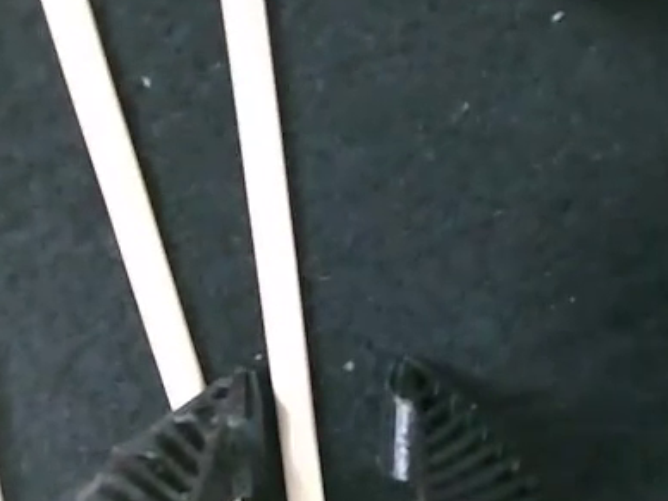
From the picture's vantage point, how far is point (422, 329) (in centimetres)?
12.3

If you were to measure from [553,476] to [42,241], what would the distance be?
90 mm

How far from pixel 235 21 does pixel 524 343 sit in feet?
0.216

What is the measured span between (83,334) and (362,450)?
0.155 ft

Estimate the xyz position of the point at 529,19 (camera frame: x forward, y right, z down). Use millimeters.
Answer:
(118, 29, -34)

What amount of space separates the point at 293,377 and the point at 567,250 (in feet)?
0.155

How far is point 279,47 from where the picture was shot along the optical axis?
0.113 meters

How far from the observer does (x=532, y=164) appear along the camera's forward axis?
12.1 cm

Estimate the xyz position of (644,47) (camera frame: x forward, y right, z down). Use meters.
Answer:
(0.121, 0.046, -0.030)

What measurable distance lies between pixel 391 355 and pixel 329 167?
0.031 m

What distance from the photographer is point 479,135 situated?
0.119 m

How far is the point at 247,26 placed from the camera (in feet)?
0.363

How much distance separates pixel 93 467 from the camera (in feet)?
0.389

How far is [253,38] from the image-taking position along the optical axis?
0.111 m

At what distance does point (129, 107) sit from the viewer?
0.366ft

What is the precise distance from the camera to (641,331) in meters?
0.128

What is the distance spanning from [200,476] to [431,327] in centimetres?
4.3

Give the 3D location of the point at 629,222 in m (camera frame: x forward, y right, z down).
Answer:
(0.124, 0.046, -0.004)
